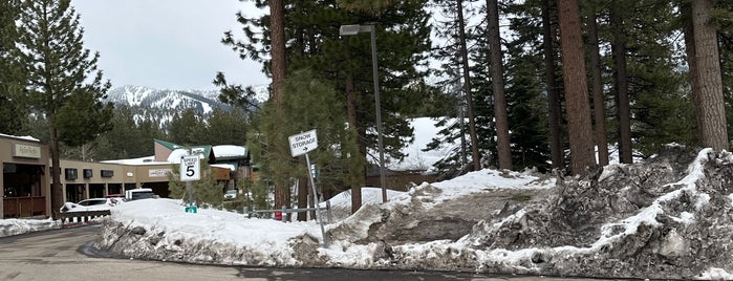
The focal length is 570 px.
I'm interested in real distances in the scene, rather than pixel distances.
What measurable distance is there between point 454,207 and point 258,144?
537 centimetres

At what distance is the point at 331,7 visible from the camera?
53.9 ft

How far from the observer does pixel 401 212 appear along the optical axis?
1388 cm

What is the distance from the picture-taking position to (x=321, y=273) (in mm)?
8977

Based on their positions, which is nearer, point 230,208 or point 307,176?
point 307,176

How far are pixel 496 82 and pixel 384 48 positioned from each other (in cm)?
700

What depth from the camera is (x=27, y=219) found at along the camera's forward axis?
25781mm

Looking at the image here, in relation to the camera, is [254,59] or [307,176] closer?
[307,176]

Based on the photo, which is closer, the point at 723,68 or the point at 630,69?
the point at 723,68

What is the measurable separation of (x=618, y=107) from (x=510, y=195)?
13.0 m

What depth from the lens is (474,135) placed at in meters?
27.4

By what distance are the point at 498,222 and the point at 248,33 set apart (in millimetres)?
14256

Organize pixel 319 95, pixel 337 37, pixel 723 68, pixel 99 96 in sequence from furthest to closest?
pixel 99 96
pixel 723 68
pixel 337 37
pixel 319 95

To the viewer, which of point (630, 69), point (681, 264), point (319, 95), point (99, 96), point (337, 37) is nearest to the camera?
point (681, 264)

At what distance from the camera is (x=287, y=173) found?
47.9 feet

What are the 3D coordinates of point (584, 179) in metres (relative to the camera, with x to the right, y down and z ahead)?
(3.92, 0.71, 10.33)

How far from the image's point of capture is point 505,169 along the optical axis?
22.2m

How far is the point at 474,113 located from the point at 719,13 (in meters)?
18.6

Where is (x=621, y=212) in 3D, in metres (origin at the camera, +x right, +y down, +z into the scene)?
(4.11, 1.16, 9.27)

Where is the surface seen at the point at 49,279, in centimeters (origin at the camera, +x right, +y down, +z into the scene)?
(-486, 213, 882)

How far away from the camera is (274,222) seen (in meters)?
12.4

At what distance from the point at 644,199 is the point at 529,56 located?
19421 mm

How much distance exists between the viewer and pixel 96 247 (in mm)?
13195
